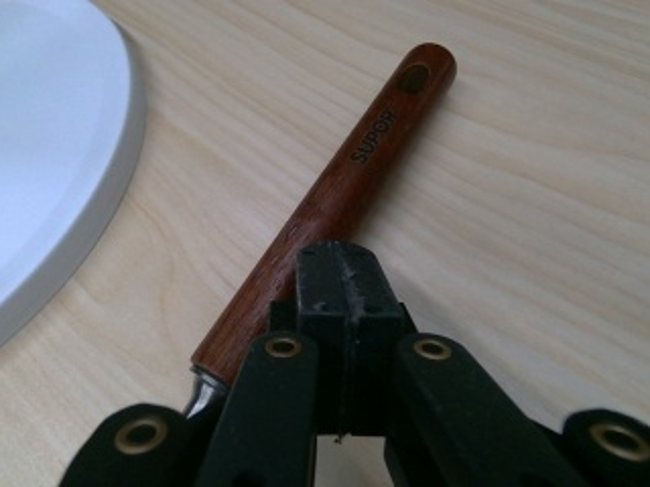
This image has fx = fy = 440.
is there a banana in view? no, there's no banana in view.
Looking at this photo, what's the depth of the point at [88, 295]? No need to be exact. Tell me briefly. I'd estimate 13 centimeters.
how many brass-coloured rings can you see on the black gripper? there are four brass-coloured rings on it.
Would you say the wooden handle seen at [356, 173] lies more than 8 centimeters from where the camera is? Yep.
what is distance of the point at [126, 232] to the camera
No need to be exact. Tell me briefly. Looks like 14 centimeters.
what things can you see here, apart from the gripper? a wooden-handled utensil, a round white object, a light wood-look surface
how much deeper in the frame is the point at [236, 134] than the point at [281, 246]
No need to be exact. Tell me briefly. Depth difference is 6 centimeters.
